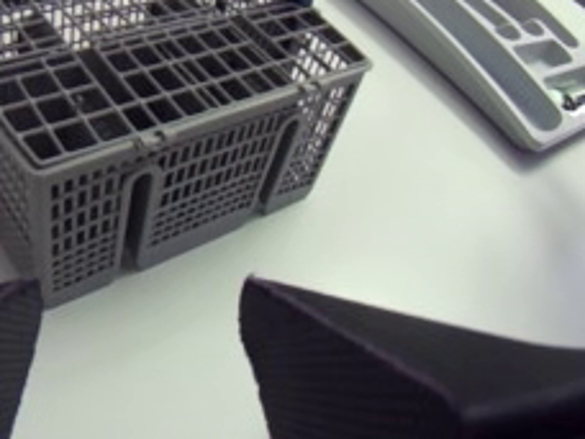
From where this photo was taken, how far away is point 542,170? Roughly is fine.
Roughly 21 inches.
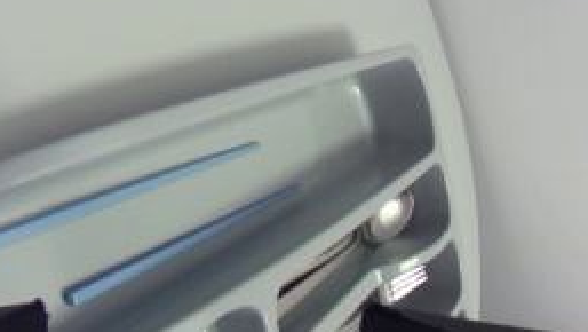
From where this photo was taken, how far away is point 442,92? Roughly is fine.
Roughly 24 inches.
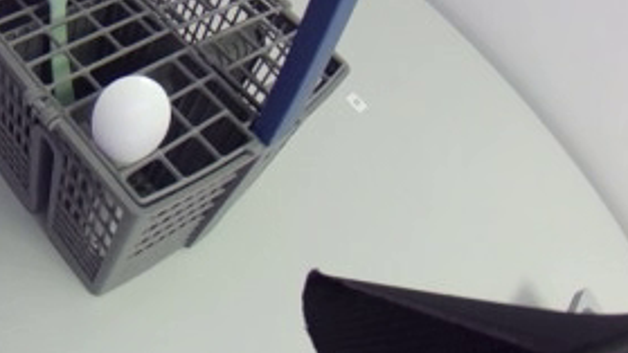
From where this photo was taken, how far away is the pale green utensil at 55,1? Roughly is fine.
Roughly 7 inches.
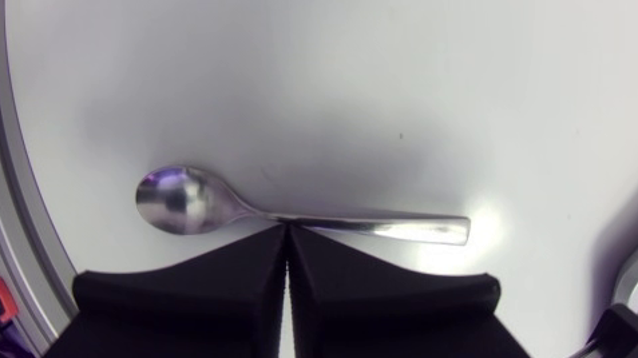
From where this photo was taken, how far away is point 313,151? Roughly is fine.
Roughly 4 inches.
